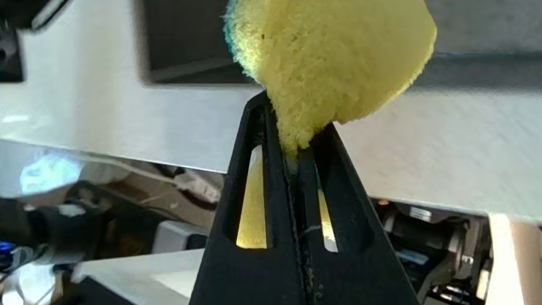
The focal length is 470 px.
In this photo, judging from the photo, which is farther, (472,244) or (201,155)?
(472,244)

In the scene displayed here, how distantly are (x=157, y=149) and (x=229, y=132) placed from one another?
0.408 feet

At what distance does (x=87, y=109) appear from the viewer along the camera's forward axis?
2.191 feet

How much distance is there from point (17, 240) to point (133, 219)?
0.15m

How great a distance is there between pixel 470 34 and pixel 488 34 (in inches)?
0.78

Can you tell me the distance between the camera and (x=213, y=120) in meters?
0.54

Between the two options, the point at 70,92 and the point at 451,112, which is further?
the point at 70,92

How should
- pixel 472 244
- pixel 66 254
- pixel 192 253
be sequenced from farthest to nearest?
pixel 472 244 > pixel 66 254 > pixel 192 253

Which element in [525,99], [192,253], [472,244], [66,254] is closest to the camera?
[525,99]

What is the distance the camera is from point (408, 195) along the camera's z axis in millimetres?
423

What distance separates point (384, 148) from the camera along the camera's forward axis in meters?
0.42

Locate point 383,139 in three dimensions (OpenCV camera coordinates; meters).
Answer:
(0.098, -0.012, 0.423)

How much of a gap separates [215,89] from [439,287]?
94.1 centimetres

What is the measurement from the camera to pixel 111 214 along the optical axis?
0.70 m

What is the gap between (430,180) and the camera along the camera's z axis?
1.349 feet

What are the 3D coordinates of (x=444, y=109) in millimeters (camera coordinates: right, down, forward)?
(142, -35, 396)

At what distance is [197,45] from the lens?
676 mm

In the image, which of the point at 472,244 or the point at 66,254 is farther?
the point at 472,244

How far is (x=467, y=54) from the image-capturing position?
1.894 feet

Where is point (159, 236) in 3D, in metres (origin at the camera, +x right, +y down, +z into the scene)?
(-0.153, 0.114, 0.641)

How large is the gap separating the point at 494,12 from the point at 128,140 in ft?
1.58

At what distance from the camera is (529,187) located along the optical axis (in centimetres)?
37.6
